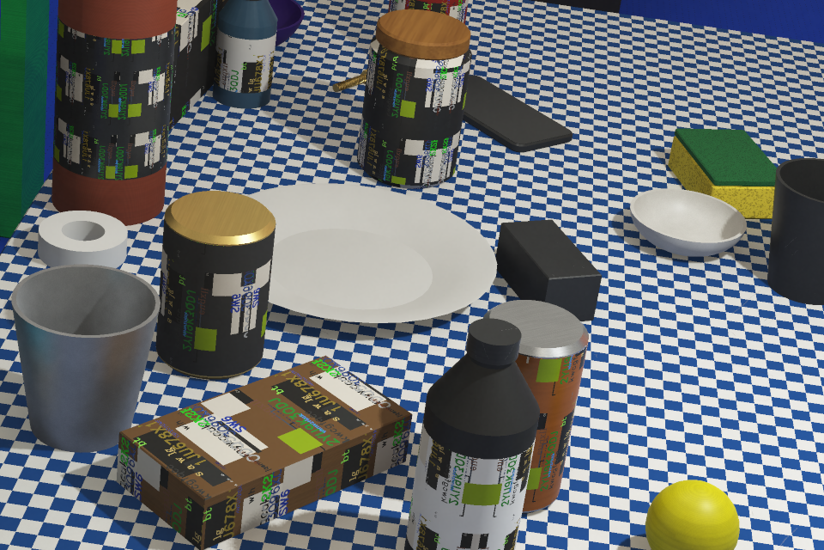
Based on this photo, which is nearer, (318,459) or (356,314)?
(318,459)

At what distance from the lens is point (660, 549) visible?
1132 mm

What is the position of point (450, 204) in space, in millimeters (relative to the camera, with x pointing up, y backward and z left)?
(58, -1560, -32)

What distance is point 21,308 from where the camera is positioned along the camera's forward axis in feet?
3.863

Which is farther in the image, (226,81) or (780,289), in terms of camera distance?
(226,81)

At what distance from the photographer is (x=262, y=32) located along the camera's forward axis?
1650 millimetres

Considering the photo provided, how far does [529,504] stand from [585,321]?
266mm

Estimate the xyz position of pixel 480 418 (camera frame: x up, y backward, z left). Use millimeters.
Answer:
(-80, -1057, -38)

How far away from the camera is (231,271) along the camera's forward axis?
123.8 centimetres

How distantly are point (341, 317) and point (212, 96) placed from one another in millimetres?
426

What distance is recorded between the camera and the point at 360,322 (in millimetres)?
1372

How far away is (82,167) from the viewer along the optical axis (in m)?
1.433

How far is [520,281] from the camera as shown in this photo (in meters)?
1.428

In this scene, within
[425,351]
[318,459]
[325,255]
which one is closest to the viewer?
[318,459]

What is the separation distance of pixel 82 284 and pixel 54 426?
9.5 cm

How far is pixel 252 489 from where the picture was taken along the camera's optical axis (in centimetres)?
112.1

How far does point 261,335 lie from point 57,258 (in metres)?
0.191

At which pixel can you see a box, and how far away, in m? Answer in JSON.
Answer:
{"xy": [262, 450], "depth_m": 1.145}
